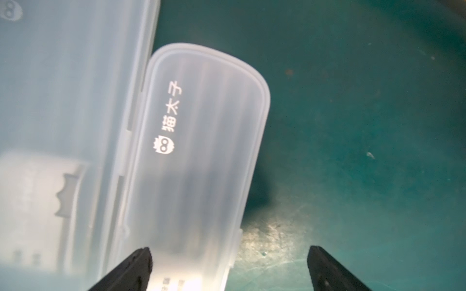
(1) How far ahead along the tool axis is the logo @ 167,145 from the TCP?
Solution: About 28 mm, forward only.
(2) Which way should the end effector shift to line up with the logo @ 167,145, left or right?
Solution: Left, as far as I can tell.
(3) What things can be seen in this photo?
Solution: Two translucent plastic cases lie on a dark green surface, with the two black gripper tips at the bottom edge.
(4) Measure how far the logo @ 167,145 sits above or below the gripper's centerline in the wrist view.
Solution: I'd say 48 mm up.
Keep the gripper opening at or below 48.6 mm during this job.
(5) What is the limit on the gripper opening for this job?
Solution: 48.6 mm
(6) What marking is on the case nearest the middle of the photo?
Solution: It has white Chinese characters and a small white cartoon face printed on it.
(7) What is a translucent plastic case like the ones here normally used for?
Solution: It is normally used to store small items and keep them together.
